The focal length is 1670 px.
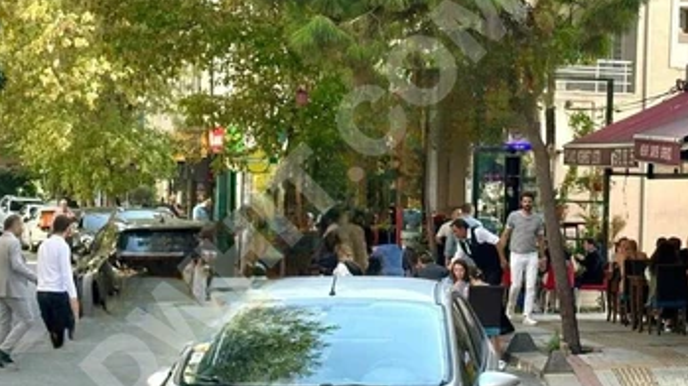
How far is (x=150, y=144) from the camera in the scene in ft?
174

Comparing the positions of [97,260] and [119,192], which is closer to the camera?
[97,260]

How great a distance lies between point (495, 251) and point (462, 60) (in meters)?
3.23

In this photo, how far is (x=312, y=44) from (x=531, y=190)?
685 inches

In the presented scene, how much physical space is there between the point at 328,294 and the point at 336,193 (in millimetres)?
27025

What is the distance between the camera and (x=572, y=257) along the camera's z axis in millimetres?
28270

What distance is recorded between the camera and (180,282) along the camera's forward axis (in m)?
27.3

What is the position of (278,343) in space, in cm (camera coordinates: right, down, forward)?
(-34, 79, 867)

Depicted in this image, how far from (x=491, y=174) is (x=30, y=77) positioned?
12679 millimetres

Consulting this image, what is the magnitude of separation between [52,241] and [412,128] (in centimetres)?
1164

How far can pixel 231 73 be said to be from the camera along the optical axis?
33.8m

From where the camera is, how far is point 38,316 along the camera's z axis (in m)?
25.1

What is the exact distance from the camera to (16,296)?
59.9 ft

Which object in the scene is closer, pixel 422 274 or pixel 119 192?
pixel 422 274

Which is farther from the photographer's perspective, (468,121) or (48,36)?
(48,36)

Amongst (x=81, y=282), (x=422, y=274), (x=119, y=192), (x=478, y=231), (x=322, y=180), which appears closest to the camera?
(x=422, y=274)

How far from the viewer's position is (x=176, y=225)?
2768cm

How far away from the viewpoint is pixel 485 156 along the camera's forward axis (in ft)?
122

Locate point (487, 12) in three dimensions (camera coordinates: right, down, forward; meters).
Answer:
(1.61, -2.02, 18.73)

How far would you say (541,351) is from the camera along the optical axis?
19345mm

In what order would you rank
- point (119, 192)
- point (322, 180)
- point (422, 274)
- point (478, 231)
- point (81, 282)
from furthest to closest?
point (119, 192) → point (322, 180) → point (81, 282) → point (478, 231) → point (422, 274)

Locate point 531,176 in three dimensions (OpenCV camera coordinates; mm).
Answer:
(4082, -364, 36503)

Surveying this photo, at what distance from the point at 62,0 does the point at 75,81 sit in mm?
11488
